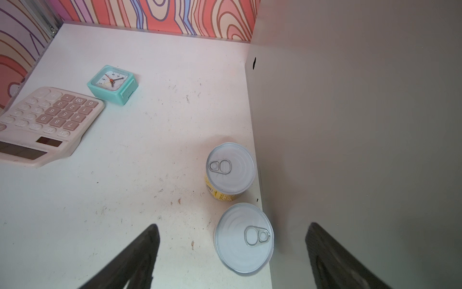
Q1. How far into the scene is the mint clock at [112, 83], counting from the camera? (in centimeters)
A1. 31.4 centimeters

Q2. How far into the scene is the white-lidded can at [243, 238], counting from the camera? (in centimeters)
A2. 20.2 centimeters

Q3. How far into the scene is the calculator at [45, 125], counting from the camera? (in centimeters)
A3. 26.2 centimeters

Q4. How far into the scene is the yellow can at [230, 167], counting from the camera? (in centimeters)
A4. 23.8 centimeters

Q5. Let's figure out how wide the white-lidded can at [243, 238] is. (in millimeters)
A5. 73 millimeters

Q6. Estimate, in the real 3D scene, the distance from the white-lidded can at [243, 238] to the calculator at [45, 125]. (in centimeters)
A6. 35.2 centimeters

